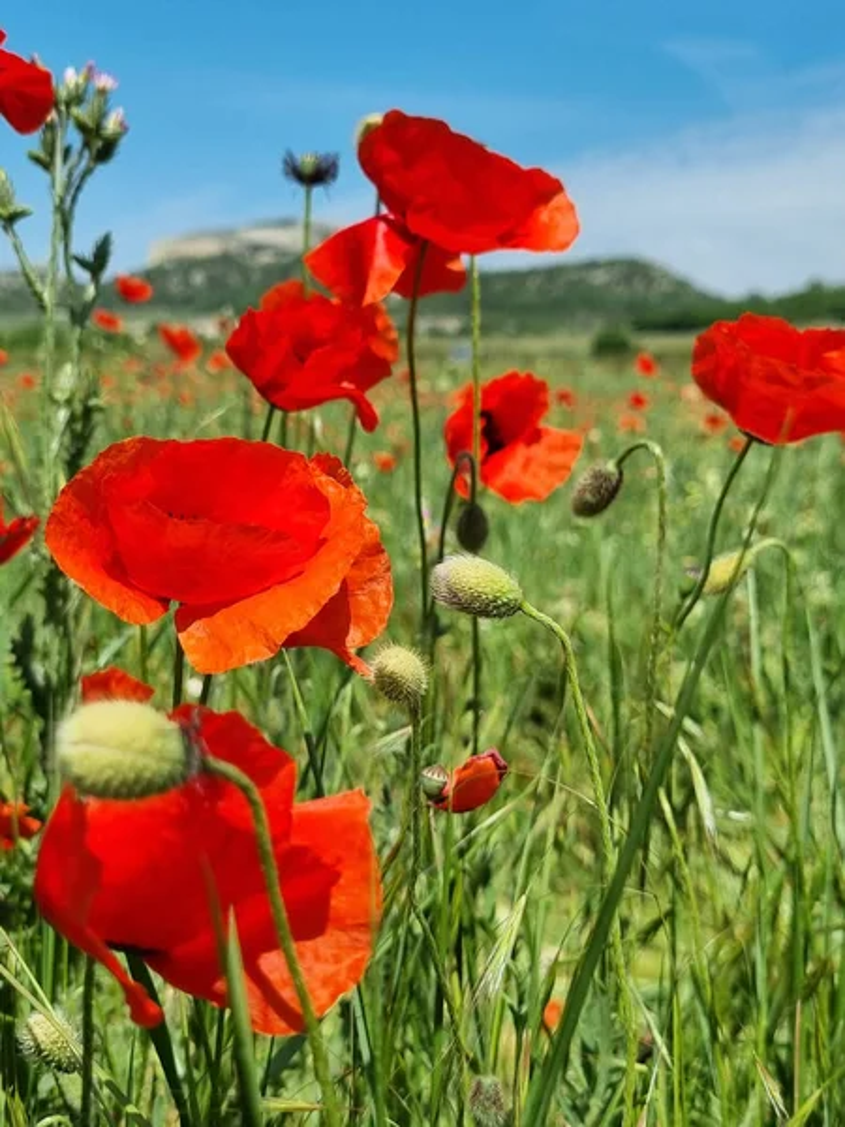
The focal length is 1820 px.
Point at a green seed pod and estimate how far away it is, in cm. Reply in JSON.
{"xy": [124, 750], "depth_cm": 28.2}
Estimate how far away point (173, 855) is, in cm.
32.1
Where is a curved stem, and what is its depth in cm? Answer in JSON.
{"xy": [605, 844], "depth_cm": 38.5}
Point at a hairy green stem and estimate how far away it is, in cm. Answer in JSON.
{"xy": [417, 434], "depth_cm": 57.8}
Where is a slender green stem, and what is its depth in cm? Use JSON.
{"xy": [631, 853], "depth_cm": 29.1}
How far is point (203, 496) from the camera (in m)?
0.41
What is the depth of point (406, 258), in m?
0.58
